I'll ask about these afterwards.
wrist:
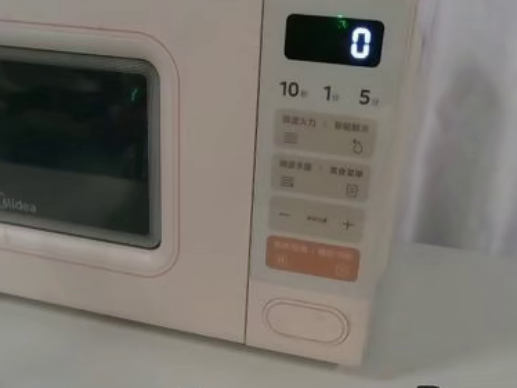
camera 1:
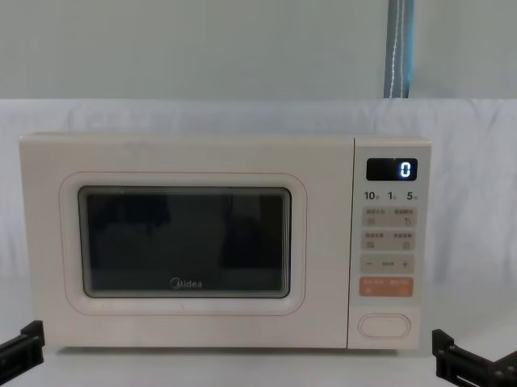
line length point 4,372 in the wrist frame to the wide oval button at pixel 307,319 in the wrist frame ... 20 cm
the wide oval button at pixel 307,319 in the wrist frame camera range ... 36 cm
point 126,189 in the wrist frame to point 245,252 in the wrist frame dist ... 9 cm
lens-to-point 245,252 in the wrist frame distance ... 35 cm
